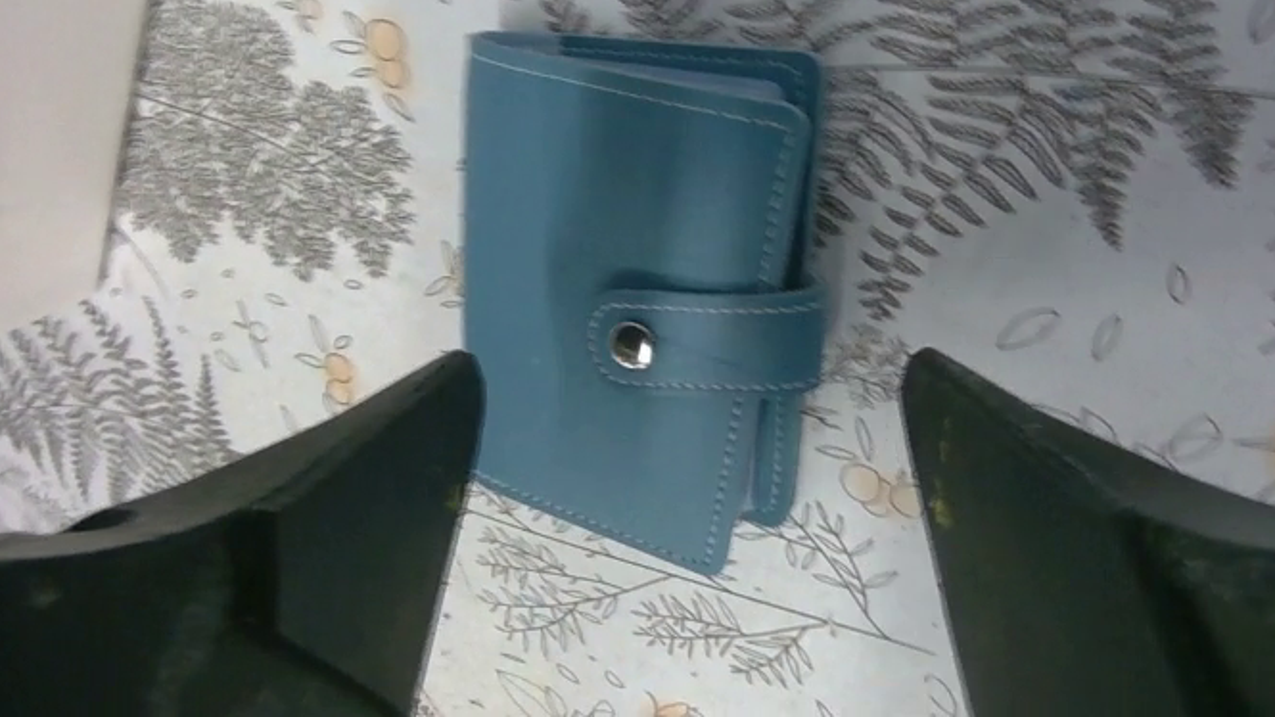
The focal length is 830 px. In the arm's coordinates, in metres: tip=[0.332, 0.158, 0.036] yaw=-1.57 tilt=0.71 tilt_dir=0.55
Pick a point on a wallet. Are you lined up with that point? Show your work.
Wallet: at (643, 313)
Spot straight below the gripper: (714, 346)
Gap right in the image ≈ -0.015 m
Gap up in the image ≈ 0.005 m
Image right, in the arm's axes = (cos(yaw), sin(yaw)) = (cos(-1.57), sin(-1.57)) = (0.001, -1.000)
Image up, in the arm's axes = (-sin(yaw), cos(yaw)) = (1.000, 0.001)
Move = gap right * image right + gap up * image up = -0.015 * (0.001, -1.000) + 0.005 * (1.000, 0.001) = (0.005, 0.015) m
Target = tip + move = (0.332, 0.158) + (0.005, 0.015) = (0.337, 0.173) m
Length of the move = sqrt(0.005^2 + 0.015^2) = 0.016 m
Lined up (within 0.02 m)? 0.016 < 0.02, so yes
